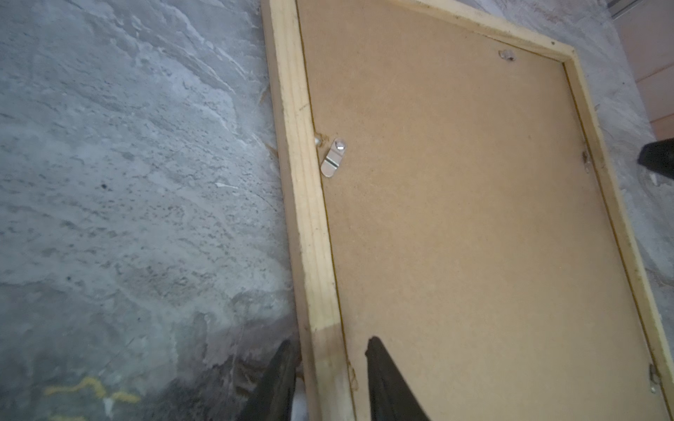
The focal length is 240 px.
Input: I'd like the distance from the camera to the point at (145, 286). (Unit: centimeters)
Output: Roughly 9.7 centimeters
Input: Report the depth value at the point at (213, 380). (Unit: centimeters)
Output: Roughly 10.0 centimeters
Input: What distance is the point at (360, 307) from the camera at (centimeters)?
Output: Roughly 12.1 centimeters
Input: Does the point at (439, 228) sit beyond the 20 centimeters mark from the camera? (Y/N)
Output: N
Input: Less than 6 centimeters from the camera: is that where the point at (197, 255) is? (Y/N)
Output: N
